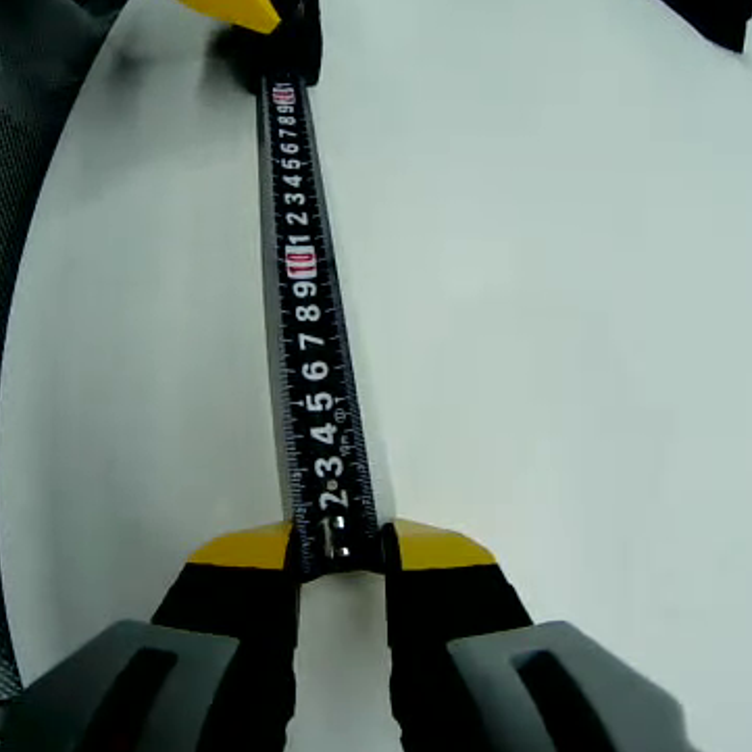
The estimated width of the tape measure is 2.2 cm.
